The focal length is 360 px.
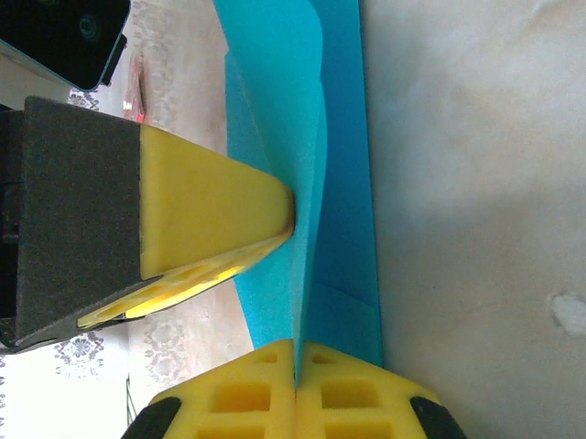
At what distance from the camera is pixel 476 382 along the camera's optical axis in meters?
0.064

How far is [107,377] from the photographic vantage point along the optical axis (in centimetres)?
59.9

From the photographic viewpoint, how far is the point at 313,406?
0.061m

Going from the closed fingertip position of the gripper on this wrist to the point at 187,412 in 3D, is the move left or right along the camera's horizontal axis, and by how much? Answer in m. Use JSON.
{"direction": "left", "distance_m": 0.018}

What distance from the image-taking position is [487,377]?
0.203ft

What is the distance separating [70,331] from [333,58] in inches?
3.77

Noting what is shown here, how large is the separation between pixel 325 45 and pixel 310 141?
2.4 cm

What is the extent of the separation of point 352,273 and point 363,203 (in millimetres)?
18

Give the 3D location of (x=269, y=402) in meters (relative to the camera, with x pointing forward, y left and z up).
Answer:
(0.065, 0.004, -0.033)

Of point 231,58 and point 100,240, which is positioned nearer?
point 100,240

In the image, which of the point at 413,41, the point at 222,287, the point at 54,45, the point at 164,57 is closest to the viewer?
the point at 413,41

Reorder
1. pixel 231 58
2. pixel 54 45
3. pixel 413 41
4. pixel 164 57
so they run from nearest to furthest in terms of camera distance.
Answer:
1. pixel 413 41
2. pixel 54 45
3. pixel 231 58
4. pixel 164 57

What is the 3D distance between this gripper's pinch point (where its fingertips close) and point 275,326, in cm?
3.0

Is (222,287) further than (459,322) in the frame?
Yes

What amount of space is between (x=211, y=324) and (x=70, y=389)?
532 mm

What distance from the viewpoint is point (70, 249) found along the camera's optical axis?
7.8 cm

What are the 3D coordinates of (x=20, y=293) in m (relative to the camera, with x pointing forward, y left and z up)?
(0.077, 0.059, -0.015)

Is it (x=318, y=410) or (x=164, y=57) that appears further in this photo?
(x=164, y=57)

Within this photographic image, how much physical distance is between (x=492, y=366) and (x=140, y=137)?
0.085 metres

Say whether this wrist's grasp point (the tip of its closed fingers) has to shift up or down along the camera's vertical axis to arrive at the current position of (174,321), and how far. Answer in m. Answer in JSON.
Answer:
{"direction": "down", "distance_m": 0.041}

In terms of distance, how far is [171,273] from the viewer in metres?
0.080

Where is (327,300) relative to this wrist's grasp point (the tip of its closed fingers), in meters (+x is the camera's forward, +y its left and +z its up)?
(0.003, -0.008, 0.015)

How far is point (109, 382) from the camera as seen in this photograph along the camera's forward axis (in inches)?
23.63

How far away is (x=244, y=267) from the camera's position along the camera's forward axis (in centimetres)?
11.2

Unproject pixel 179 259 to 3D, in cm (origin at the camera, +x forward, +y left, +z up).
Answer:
(7.9, 2.5, -0.8)

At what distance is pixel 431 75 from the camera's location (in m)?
0.071

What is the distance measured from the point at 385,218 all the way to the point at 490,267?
0.026 metres
